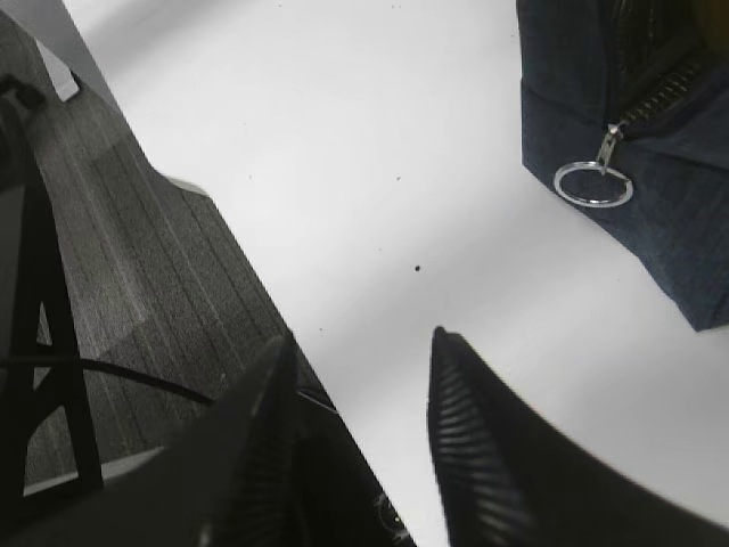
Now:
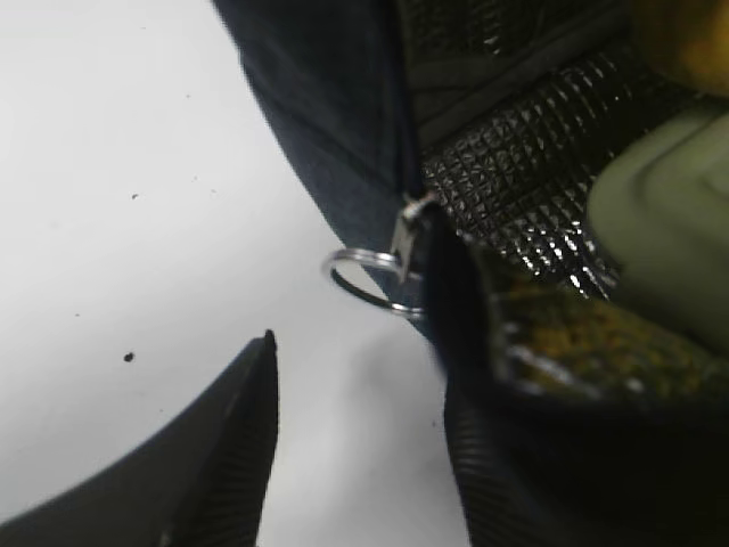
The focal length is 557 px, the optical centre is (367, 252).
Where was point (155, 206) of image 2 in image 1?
[406, 181]
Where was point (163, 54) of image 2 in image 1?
[391, 88]
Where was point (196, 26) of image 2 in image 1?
[410, 67]
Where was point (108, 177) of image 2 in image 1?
[372, 168]
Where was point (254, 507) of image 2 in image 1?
on the gripper
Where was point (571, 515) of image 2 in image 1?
on the gripper
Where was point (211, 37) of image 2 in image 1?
[421, 72]
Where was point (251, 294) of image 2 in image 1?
[479, 224]
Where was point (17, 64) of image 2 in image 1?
[296, 108]
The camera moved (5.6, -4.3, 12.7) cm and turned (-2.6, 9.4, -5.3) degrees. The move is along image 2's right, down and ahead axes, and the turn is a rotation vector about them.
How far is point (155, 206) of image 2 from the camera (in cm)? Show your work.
Match in image 1: (406, 181)
Lens distortion: small
Corrected for the turn = (406, 181) rotated by (2.6, -9.4, 5.3) degrees = (322, 155)
Parallax in x = 322 − 155 = 167 px
Pixels from centre = 322 − 367 = -45 px
Depth = (focal length × move right − pixels from centre × move ahead) ÷ parallax = (557 × 5.6 − (-45) × 12.7) ÷ 167 = (3119.2 − (-571.5)) ÷ 167 = 3690.7 ÷ 167 = 22.1 cm
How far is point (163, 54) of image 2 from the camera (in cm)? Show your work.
Match in image 1: (391, 88)
Lens distortion: small
Corrected for the turn = (391, 88) rotated by (2.6, -9.4, 5.3) degrees = (316, 58)
Parallax in x = 316 − 163 = 153 px
Pixels from centre = 316 − 367 = -51 px
Depth = (focal length × move right − pixels from centre × move ahead) ÷ parallax = (557 × 5.6 − (-51) × 12.7) ÷ 153 = (3119.2 − (-647.7)) ÷ 153 = 3766.9 ÷ 153 = 24.6 cm
